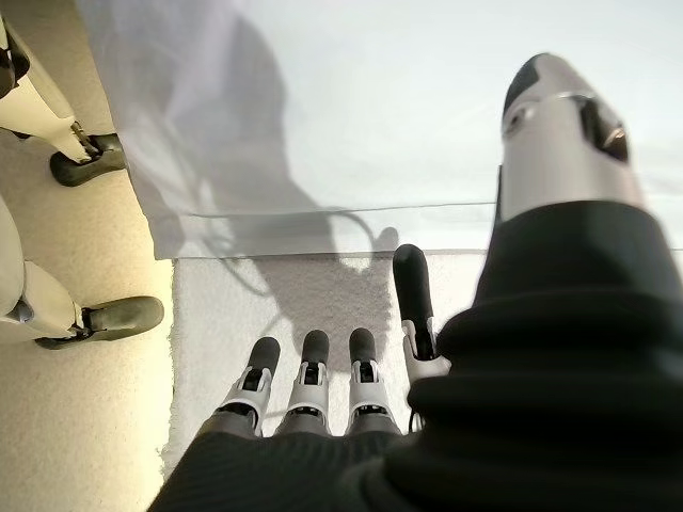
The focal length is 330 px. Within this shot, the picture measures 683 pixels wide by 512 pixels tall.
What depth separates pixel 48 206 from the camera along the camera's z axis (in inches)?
20.00

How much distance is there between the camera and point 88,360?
46.2 cm

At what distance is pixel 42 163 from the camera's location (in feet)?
1.715

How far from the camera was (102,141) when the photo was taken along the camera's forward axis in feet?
1.772

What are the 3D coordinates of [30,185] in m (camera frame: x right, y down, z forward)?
(-0.480, -0.120, 0.512)

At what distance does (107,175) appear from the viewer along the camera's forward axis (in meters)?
0.535

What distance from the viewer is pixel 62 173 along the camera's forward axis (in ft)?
1.702

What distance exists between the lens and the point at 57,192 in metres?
0.515

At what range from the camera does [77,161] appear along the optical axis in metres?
0.527
